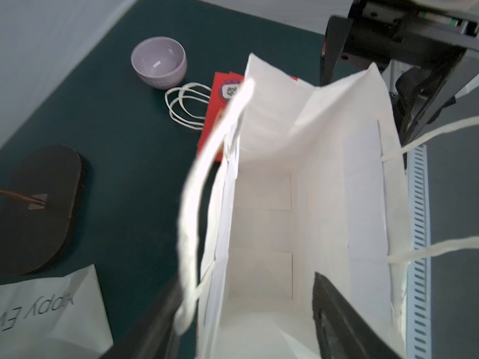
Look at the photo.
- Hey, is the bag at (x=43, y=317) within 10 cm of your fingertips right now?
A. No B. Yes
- A
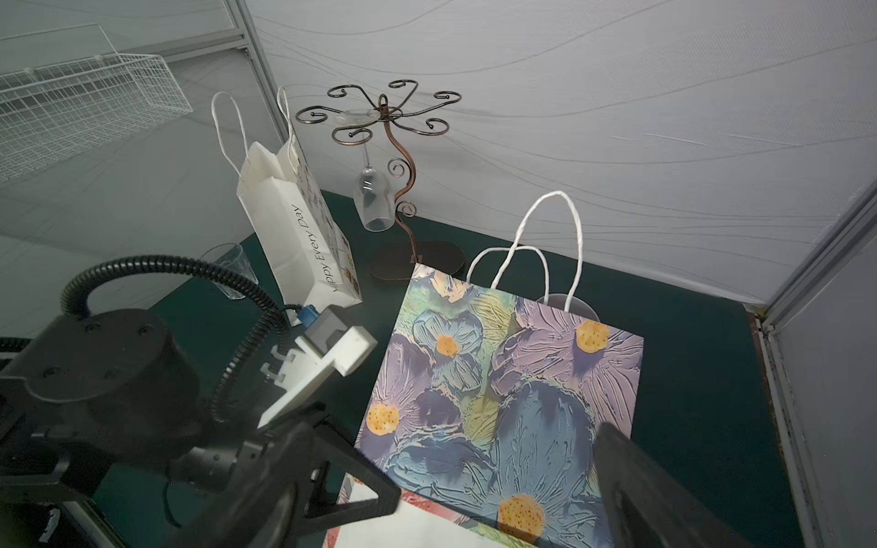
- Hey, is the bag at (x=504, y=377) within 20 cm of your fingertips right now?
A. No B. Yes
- B
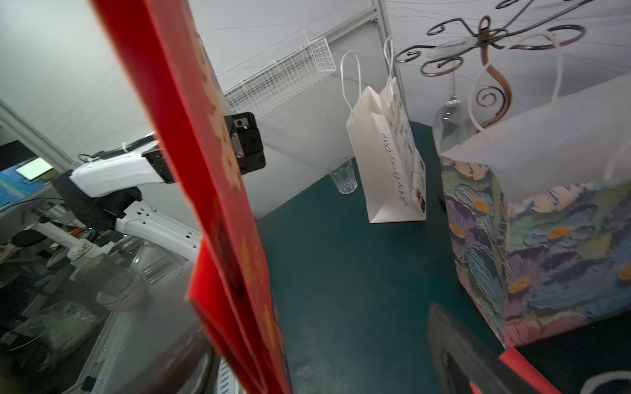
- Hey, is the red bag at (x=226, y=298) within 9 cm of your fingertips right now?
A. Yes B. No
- A
